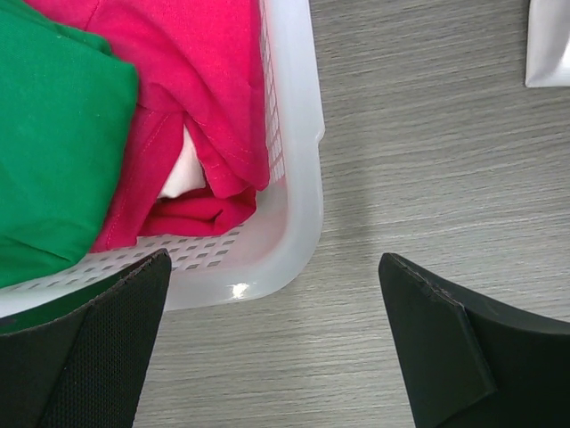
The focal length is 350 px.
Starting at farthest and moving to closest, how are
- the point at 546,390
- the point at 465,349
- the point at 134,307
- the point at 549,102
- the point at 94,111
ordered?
the point at 549,102
the point at 94,111
the point at 134,307
the point at 465,349
the point at 546,390

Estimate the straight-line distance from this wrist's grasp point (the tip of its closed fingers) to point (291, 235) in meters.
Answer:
0.014

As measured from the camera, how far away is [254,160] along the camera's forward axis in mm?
190

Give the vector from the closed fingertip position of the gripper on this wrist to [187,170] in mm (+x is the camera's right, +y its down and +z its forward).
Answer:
(-52, -44, 49)

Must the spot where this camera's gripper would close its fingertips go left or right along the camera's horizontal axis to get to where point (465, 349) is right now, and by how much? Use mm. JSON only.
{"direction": "right", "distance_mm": 47}

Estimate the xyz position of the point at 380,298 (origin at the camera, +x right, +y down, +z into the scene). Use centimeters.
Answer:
(6.5, 5.7, 24.0)

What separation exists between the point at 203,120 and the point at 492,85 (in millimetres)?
188

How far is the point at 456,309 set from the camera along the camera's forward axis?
0.286ft

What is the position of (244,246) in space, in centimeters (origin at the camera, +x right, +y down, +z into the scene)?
(-2.0, 1.5, 17.0)

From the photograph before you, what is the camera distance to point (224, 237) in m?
0.193

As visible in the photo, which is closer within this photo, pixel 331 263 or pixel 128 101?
pixel 128 101

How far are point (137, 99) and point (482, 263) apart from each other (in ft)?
0.755

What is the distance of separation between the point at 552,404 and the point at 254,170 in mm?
159

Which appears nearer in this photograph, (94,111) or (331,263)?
(94,111)

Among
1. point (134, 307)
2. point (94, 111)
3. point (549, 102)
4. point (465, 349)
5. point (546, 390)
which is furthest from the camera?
point (549, 102)

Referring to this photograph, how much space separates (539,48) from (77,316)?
28.6 cm

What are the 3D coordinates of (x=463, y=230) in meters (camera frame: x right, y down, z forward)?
(0.119, 0.010, 0.233)

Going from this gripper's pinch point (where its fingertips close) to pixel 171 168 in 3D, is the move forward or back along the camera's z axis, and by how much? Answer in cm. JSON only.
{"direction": "forward", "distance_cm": 4.3}

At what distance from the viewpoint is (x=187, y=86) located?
166 mm

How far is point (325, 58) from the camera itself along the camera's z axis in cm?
23.8

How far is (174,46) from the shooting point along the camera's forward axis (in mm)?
159

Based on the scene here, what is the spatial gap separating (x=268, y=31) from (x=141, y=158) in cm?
9.1

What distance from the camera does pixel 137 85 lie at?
0.515 ft

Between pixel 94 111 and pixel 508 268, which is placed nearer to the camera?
pixel 94 111

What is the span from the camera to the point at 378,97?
0.235 m

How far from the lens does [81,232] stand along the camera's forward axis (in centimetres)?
18.0

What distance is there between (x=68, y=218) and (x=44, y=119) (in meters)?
0.050
